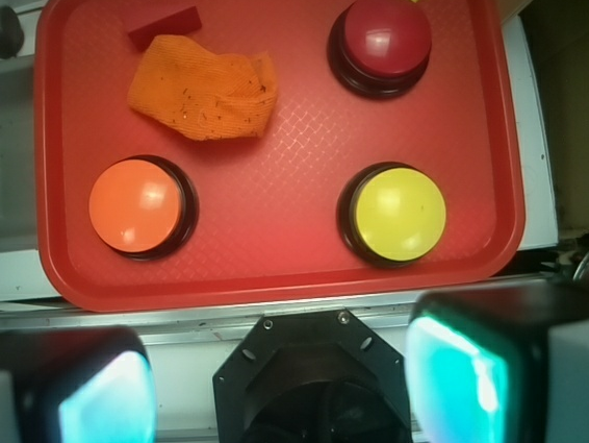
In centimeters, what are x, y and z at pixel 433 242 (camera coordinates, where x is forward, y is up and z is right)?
(26.9, -1.6, 10.8)

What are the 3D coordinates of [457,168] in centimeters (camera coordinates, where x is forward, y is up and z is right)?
(30.2, 4.7, 14.3)

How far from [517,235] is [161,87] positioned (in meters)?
0.32

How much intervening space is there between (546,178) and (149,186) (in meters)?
0.35

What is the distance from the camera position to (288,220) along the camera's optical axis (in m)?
0.30

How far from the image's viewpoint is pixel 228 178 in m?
0.29

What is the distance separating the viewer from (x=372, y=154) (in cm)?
30.1

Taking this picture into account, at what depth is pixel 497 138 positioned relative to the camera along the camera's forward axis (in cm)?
29.7

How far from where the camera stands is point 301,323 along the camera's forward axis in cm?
26.8

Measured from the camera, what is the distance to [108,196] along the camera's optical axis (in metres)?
0.25

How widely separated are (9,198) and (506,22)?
489mm

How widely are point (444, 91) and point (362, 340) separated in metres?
0.23

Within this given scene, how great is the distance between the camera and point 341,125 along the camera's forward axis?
0.30 meters

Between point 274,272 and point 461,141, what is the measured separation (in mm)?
201

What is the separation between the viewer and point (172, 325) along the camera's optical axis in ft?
0.94

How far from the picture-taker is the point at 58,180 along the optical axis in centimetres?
28.1

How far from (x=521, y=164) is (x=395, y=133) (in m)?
0.12

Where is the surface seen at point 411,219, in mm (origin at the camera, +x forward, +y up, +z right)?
(264, 2, 90)

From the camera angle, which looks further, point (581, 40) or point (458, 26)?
point (458, 26)
